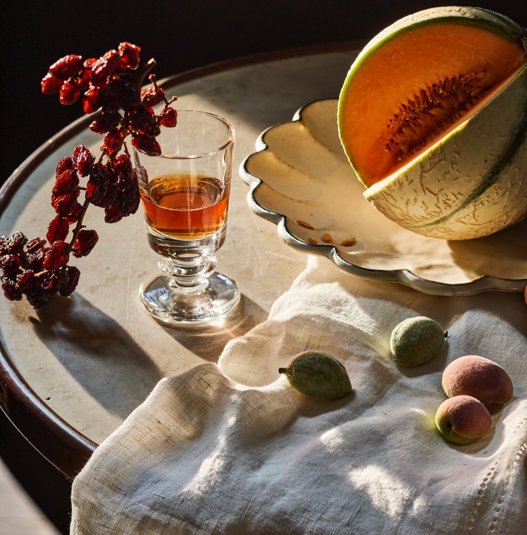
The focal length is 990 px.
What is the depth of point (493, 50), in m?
0.560
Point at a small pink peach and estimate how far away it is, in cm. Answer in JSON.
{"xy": [463, 419], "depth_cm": 47.6}
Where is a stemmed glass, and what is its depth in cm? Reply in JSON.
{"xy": [188, 218], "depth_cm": 54.2}
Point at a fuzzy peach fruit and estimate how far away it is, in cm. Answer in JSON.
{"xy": [478, 381], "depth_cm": 49.5}
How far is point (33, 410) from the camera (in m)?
0.515
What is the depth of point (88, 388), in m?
0.527
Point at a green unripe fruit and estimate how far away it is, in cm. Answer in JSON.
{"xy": [317, 375], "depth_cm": 49.9}
